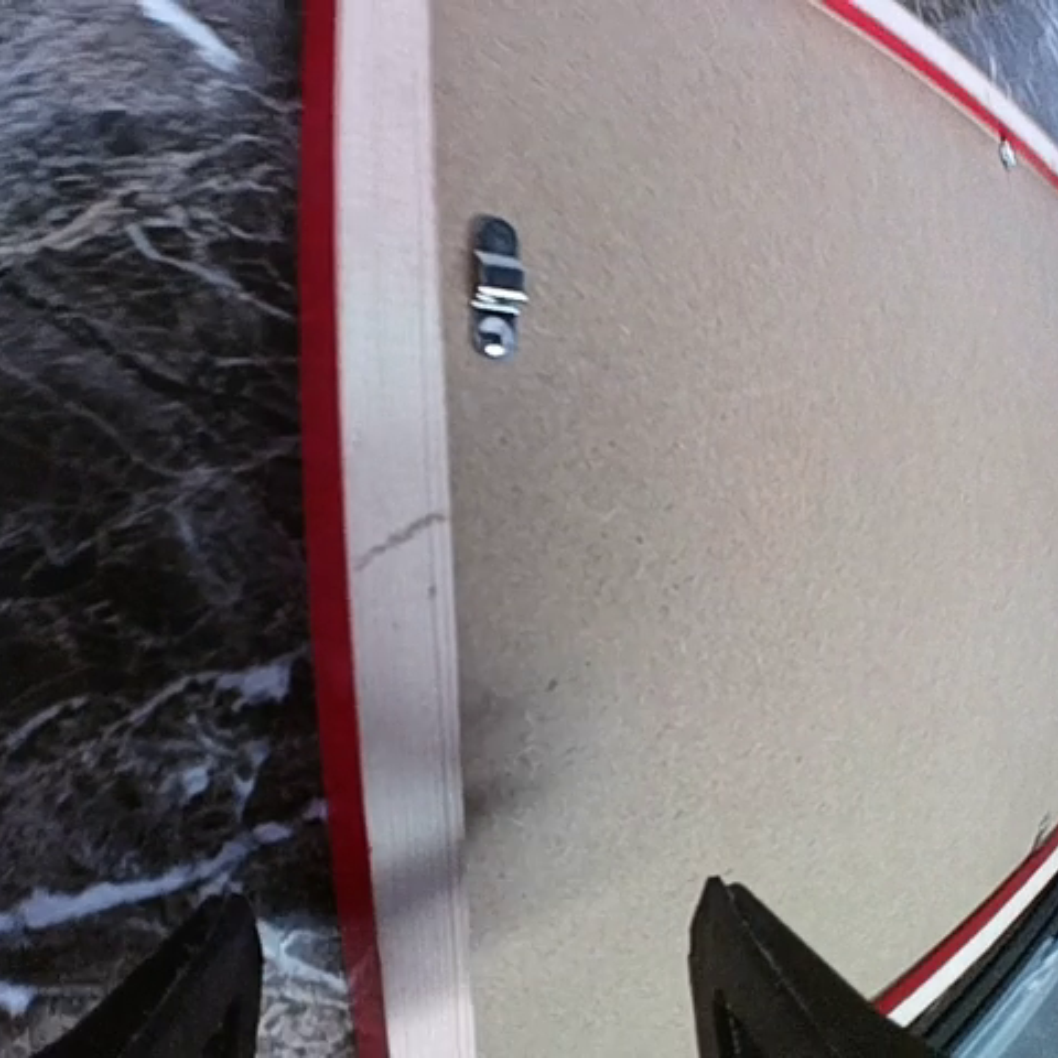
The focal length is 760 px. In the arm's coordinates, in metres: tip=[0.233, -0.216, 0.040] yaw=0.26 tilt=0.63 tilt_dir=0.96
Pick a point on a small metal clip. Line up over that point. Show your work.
Small metal clip: pixel (501, 276)
Going straight down, the gripper lands at: (397, 860)
Offset right in the picture ≈ 0.022 m
Offset up in the picture ≈ 0.097 m
Picture right, in the arm's axes = (cos(yaw), sin(yaw)) = (cos(0.26), sin(0.26)) = (0.966, 0.257)
Picture up, in the arm's axes = (-sin(yaw), cos(yaw)) = (-0.257, 0.966)
Move = offset right × picture right + offset up × picture up = 0.022 × (0.966, 0.257) + 0.097 × (-0.257, 0.966) = (-0.004, 0.099) m
Goal = tip + move = (0.233, -0.216) + (-0.004, 0.099) = (0.229, -0.117) m
Distance to move = √((-0.004)² + 0.099²) = 0.099 m
Lined up before moving (within 0.02 m)? 0.099 ≥ 0.02, so no
